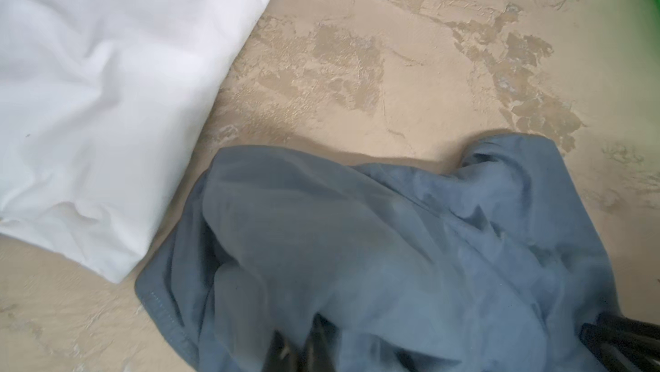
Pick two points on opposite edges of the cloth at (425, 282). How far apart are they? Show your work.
Actual size ≈ 38.2 cm
Edges: (136, 289), (613, 279)
Size in the image = √((613 - 136)² + (289 - 279)²) = 477 px
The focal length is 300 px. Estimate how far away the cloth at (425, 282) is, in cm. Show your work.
Depth = focal length · actual size / size in the image = 300 · 38.2 / 477 = 24.0 cm
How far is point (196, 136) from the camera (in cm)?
21.5
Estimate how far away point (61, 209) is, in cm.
19.0
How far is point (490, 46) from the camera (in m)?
0.335
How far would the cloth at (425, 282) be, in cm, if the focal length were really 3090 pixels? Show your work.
Depth = focal length · actual size / size in the image = 3090 · 38.2 / 477 = 247.5 cm
